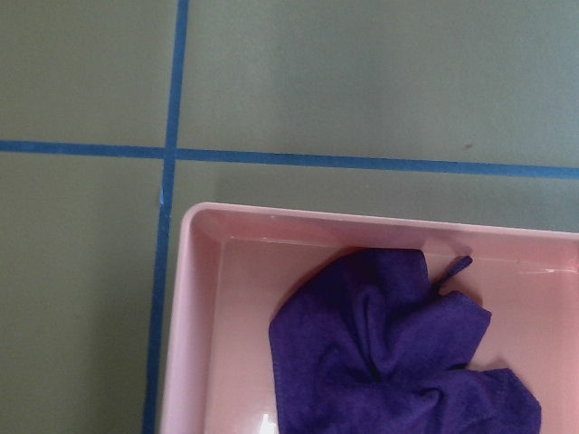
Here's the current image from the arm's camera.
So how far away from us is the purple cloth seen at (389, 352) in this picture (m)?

0.316

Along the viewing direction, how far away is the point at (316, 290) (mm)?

334

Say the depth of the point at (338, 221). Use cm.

25.8

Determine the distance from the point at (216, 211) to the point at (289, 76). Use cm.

17.7

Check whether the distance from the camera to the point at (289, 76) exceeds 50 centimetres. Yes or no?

no

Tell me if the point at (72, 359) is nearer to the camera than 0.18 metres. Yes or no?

no

